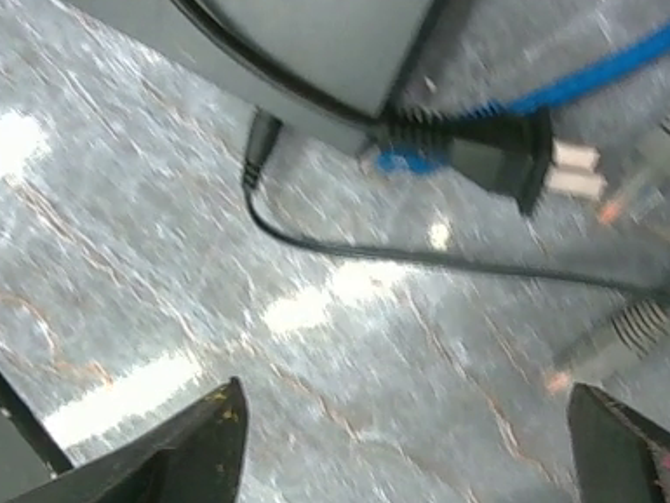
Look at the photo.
Input: Find the distance between point (517,342) and the camera. I need it in cm.
Output: The camera is 21.1 centimeters from point (517,342).
Input: Depth check: which is nearer the camera, point (656,312) or point (124,439)?
Output: Going with point (656,312).
Input: How far from point (199,225) is point (465,51) in cm?
Output: 10.1 centimeters or so.
